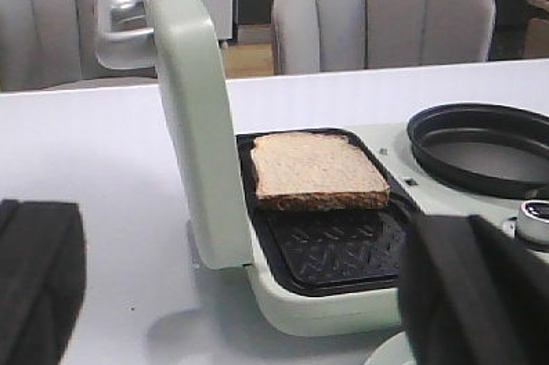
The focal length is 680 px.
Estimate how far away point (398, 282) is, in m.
0.11
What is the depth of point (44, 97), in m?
0.90
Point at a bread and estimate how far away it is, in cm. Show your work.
Location: (304, 170)
Opposite edges: (255, 170), (378, 170)
Size in the image = 378 - 255 = 123 px
Physical size ~ 10.2 cm
Distance = focal length * physical size / size in the image = 680 * 10.2 / 123 = 56.4 cm
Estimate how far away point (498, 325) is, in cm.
8.5
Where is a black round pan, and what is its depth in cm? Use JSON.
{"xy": [488, 150], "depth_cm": 65.2}
